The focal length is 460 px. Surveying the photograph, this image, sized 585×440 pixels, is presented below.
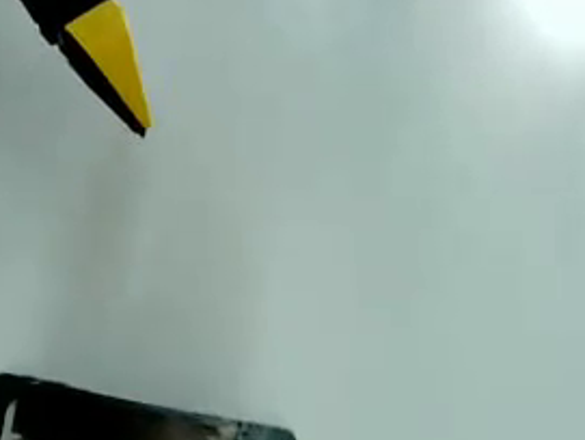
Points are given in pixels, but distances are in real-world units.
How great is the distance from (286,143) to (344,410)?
0.461 feet

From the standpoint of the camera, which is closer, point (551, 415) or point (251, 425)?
point (251, 425)

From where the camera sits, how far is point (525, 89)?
329 millimetres

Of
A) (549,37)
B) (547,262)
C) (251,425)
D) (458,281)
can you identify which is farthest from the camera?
(549,37)

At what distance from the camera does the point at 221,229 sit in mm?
219

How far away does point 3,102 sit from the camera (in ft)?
0.75

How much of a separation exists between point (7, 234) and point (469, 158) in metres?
0.27

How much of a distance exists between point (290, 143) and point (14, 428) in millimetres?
193

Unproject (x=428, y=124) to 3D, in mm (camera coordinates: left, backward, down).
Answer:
(-87, -281, -62)

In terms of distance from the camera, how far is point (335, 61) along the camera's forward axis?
0.944ft

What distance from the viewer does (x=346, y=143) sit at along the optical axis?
0.847 ft

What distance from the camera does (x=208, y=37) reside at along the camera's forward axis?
0.28 metres

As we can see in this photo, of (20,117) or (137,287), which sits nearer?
(137,287)

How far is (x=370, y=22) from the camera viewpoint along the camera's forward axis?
1.039 ft

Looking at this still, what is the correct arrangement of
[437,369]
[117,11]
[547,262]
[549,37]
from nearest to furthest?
[117,11], [437,369], [547,262], [549,37]

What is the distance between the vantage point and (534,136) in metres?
0.31

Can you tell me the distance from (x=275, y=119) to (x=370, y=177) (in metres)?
0.06

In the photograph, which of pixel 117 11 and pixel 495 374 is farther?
pixel 495 374

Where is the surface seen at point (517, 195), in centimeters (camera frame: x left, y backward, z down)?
(-14.7, -27.4, -2.1)

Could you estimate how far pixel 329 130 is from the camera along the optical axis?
0.26 metres

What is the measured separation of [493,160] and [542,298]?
0.301 ft

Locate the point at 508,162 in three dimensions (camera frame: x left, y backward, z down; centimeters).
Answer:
(-14.6, -28.5, -4.3)

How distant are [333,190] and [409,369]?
0.322ft
